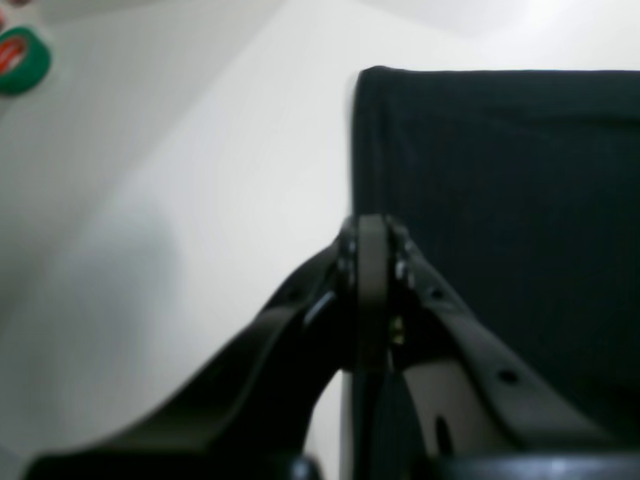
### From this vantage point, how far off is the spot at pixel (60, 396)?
9.7 inches

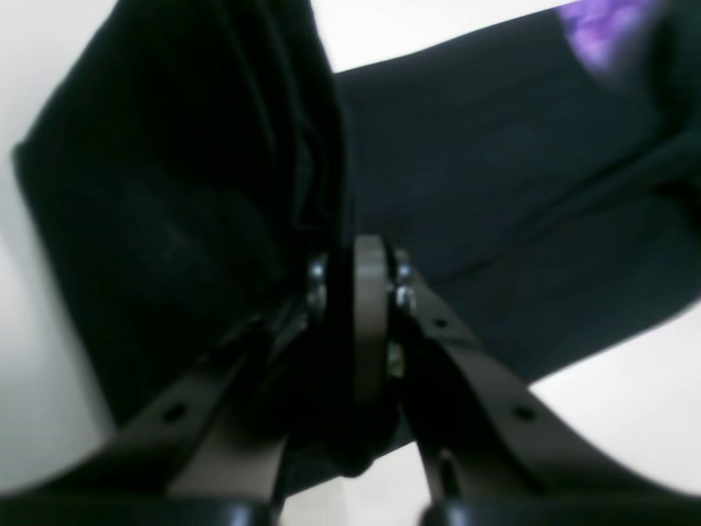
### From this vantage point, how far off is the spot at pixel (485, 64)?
8.2 inches

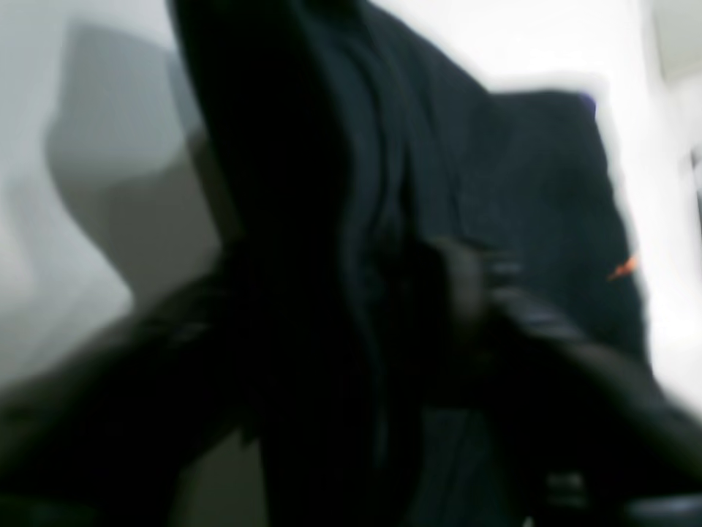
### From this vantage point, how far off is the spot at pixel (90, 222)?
3.6 inches

